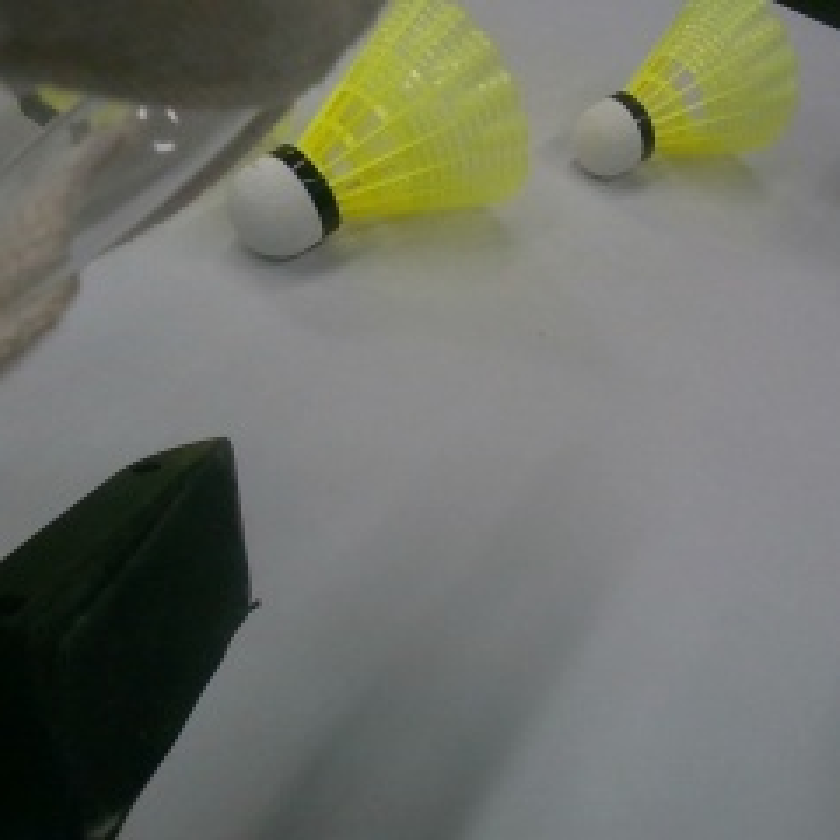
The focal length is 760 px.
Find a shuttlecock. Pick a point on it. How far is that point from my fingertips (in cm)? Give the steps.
Where the fingertips would meet: pixel (584, 463), depth ≈ 11.2 cm
Shuttlecock: pixel (708, 99), depth ≈ 27.4 cm
Ahead = object depth - fingertip depth = 27.4 - 11.2 = 16.2 cm
Right of the fingertips ≈ 6.1 cm
Down from the fingertips ≈ -12.2 cm
Straight-line distance = √(ahead² + right² + down²) = √(16.2² + 6.1² + (-12.2)²) = 21.2 cm
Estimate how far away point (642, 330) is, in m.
0.227
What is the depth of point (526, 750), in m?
0.139
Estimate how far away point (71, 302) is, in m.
0.184
